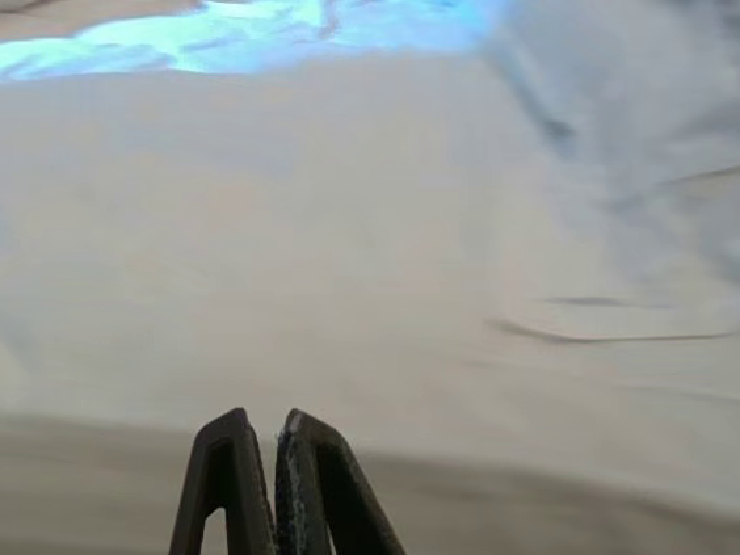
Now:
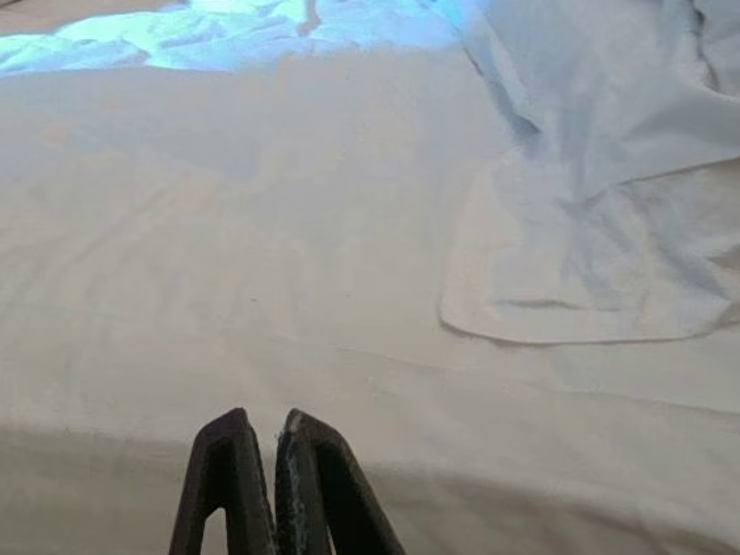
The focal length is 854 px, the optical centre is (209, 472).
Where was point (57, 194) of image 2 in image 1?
[100, 195]
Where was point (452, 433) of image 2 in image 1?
[507, 426]
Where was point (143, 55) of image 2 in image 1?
[167, 59]
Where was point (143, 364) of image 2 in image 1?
[202, 360]
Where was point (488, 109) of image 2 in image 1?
[517, 111]
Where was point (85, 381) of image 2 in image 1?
[145, 376]
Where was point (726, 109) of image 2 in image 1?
out of view
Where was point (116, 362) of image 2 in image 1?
[174, 358]
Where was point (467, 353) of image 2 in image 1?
[519, 349]
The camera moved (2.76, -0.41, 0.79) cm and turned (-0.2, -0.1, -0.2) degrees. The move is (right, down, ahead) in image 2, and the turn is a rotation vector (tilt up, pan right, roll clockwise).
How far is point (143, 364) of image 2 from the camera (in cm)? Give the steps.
In image 1: (202, 360)
Lens distortion: small
Without the rotation = (202, 360) rotated by (0.2, 0.1, 0.2) degrees = (204, 357)
Shift in x = 204 - 143 = 61 px
Pixels from centre = 204 - 209 = -5 px
Depth = (focal length · move right - pixels from centre · move ahead) / shift = (854 · 2.76 - (-5) · 0.79) / 61 = (2357.04 - (-3.95)) / 61 = 2360.99 / 61 = 38.7 cm
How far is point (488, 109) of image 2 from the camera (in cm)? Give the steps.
In image 1: (517, 111)
Lens distortion: small
Without the rotation = (517, 111) rotated by (0.2, 0.1, 0.2) degrees = (520, 108)
Shift in x = 520 - 488 = 32 px
Pixels from centre = 520 - 209 = 311 px
Depth = (focal length · move right - pixels from centre · move ahead) / shift = (854 · 2.76 - 311 · 0.79) / 32 = (2357.04 - 245.69) / 32 = 2111.35 / 32 = 66.0 cm
